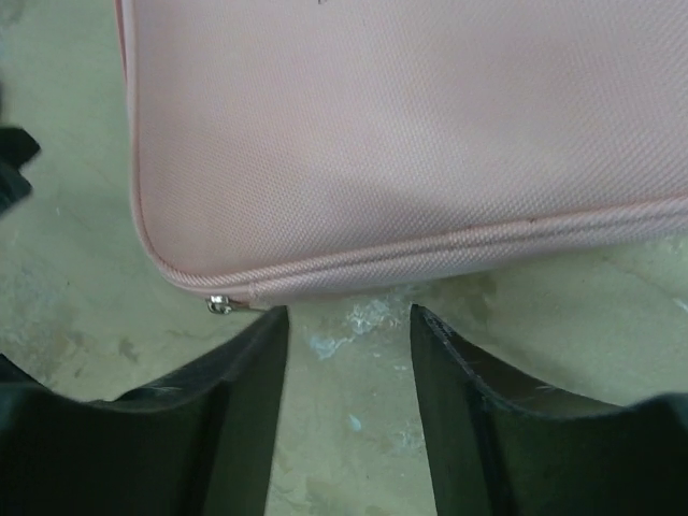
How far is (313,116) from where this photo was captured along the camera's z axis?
5.27 inches

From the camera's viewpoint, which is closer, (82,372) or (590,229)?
(590,229)

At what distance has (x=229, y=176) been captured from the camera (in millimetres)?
150

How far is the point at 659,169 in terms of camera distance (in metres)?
0.100

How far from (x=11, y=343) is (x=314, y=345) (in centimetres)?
30.4

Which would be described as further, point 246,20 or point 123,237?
point 123,237

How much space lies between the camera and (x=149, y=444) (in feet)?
0.163

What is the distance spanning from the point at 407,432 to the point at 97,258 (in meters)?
0.264

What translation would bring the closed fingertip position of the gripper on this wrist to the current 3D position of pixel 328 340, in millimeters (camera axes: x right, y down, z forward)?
(-12, 25, 93)

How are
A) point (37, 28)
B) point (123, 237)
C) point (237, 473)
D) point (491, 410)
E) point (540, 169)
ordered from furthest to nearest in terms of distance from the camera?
point (37, 28) → point (123, 237) → point (540, 169) → point (237, 473) → point (491, 410)

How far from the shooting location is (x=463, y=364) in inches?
3.55

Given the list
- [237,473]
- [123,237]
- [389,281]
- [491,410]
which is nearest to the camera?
[491,410]

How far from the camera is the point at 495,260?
12.6cm

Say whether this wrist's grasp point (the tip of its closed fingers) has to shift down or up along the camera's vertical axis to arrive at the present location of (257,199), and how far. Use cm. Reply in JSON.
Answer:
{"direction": "up", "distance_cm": 4.0}

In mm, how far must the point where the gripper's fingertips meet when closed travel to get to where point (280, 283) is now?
27

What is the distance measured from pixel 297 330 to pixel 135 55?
15.8 centimetres

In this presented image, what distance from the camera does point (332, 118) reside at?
13.1 centimetres

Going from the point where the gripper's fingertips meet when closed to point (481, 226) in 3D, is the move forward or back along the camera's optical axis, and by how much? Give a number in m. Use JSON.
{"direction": "back", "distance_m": 0.030}

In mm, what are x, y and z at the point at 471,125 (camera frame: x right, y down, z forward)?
(32, -38, 114)

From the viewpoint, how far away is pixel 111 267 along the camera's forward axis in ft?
1.039

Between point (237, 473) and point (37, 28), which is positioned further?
point (37, 28)

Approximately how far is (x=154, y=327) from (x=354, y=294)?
15.7 cm

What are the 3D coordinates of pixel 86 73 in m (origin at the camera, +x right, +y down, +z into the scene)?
(-0.210, -0.150, 0.329)

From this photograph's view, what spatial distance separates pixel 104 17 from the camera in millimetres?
321

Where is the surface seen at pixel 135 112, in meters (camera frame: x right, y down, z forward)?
(-0.088, -0.062, 0.170)

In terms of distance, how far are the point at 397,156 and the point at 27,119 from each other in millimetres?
387

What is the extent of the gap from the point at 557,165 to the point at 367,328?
146mm
